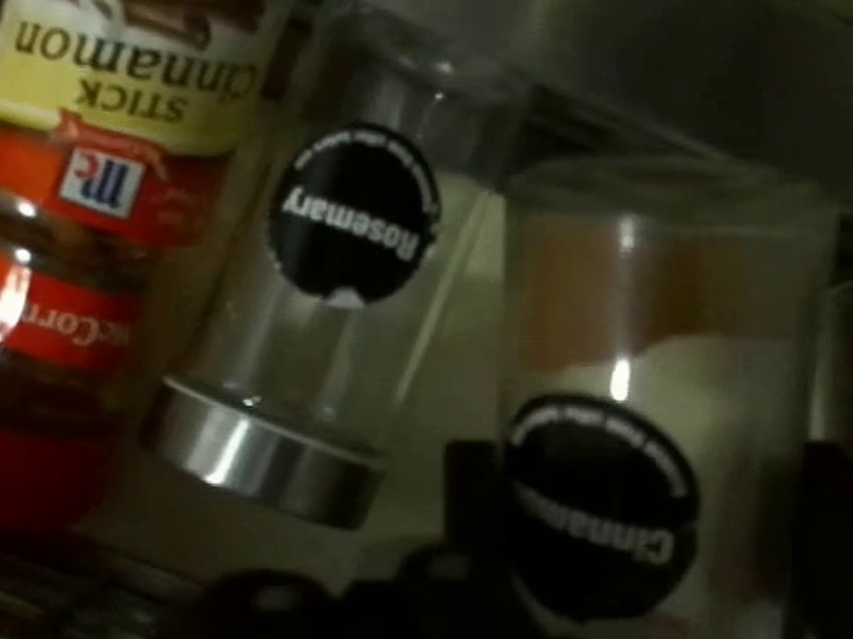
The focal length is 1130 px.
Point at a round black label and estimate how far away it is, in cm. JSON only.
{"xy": [356, 204], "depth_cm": 18.8}
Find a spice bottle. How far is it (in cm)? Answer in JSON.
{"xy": [110, 123], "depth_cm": 18.1}
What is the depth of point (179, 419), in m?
0.192
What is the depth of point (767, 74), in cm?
16.3
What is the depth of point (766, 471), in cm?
14.7
